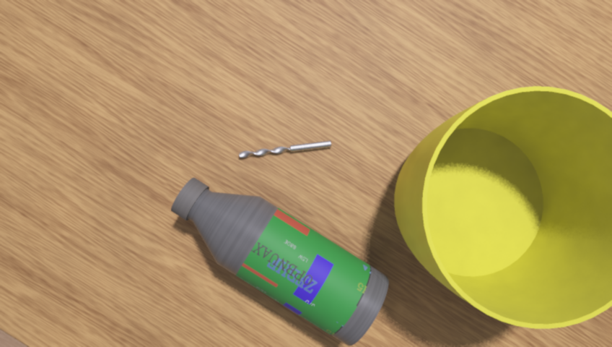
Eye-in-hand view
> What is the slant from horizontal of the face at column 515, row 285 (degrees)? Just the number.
83
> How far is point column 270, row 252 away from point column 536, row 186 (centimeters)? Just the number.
23.0
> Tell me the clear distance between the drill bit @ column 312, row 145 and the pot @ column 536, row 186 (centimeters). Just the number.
5.9
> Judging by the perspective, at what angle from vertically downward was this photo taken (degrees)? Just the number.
3
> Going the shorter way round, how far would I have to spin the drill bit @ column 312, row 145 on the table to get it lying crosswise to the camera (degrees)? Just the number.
7
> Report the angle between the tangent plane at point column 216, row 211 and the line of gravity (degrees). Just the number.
60
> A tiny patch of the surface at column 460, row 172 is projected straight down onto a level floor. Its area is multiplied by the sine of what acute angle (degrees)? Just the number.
90
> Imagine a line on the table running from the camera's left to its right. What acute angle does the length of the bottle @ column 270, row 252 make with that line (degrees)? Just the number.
32
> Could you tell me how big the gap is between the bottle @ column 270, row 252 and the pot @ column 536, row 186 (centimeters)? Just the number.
2.6
